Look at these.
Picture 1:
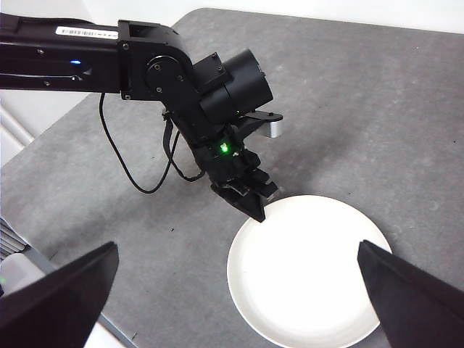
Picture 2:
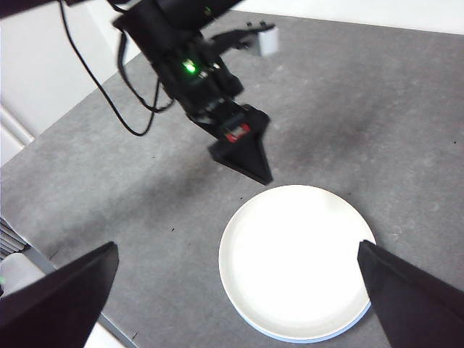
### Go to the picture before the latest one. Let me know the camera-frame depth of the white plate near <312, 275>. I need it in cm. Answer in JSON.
{"answer_cm": 42.7}

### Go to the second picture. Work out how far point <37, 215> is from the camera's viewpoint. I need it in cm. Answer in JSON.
{"answer_cm": 61.6}

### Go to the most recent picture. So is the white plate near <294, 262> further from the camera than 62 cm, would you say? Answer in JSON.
{"answer": false}

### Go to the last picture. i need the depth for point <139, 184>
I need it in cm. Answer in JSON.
{"answer_cm": 60.3}

